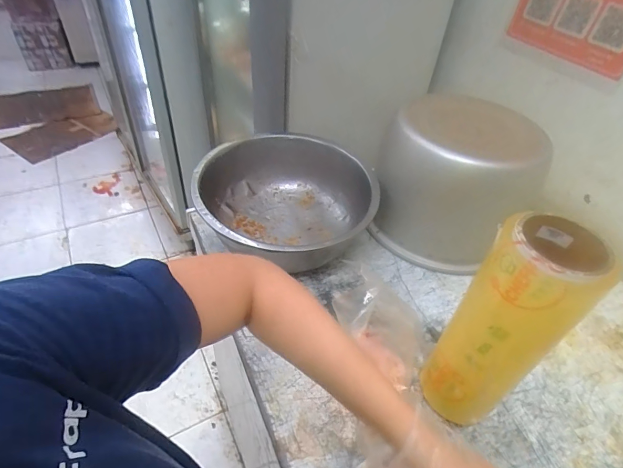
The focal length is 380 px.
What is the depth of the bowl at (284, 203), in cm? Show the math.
Opposite edges: (191, 198), (380, 198)
Actual span ≈ 36.7 cm
Apparent span = 380 − 191 = 189 px
Depth = focal length × actual span / apparent span = 380 × 36.7 / 189 = 73.8 cm
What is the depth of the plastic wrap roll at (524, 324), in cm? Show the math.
Opposite edges: (589, 230), (426, 400)
Actual span ≈ 28.4 cm
Apparent span = √((589 − 426)² + (400 − 230)²) = 236 px
Depth = focal length × actual span / apparent span = 380 × 28.4 / 236 = 45.7 cm
